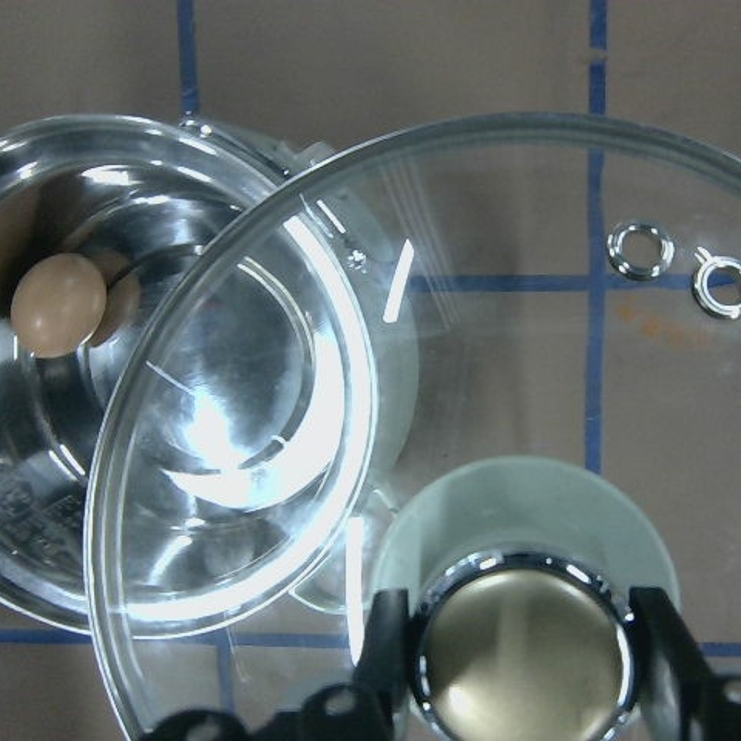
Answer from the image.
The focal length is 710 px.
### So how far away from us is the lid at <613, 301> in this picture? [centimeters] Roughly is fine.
~43 centimeters

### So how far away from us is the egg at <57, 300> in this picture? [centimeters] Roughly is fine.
~37 centimeters

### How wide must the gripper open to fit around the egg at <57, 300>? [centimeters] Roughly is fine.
~5 centimeters

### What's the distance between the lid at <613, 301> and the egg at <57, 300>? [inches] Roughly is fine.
~12 inches

